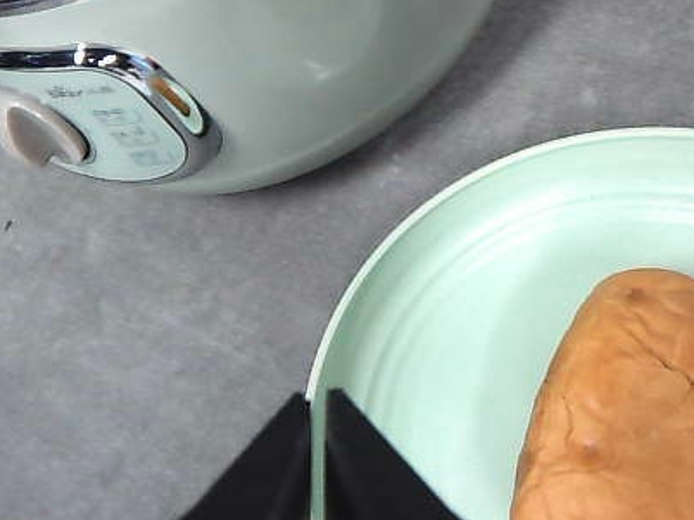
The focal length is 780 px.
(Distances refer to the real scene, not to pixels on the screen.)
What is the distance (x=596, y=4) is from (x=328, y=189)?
132mm

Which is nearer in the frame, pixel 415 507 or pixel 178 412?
pixel 415 507

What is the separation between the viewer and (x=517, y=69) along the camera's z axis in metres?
0.320

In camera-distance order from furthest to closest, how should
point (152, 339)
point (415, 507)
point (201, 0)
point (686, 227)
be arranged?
1. point (152, 339)
2. point (686, 227)
3. point (201, 0)
4. point (415, 507)

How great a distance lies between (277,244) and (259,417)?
0.238 feet

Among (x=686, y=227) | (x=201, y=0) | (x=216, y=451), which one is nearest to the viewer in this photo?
(x=201, y=0)

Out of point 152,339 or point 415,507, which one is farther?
point 152,339

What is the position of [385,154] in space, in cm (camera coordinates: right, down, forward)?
(1.6, -4.4, 32.5)

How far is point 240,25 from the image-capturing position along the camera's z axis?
0.236 metres

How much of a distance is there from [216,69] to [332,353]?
0.335 feet

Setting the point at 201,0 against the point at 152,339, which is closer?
the point at 201,0

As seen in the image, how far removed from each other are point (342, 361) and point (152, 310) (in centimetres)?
10.5

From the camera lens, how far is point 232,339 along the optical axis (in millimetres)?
315

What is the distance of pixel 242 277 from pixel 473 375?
0.356 feet

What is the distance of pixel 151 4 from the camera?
8.83 inches

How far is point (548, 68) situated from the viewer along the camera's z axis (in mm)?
315

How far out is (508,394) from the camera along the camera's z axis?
0.865 ft

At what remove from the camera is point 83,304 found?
1.147ft

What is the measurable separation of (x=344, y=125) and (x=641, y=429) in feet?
0.480

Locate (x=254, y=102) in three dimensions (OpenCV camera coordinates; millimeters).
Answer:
(-31, -53, 262)

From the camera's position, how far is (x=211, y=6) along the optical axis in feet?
0.750

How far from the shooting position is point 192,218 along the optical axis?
0.348m

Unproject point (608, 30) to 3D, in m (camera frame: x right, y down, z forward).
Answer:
(0.104, -0.091, 0.313)
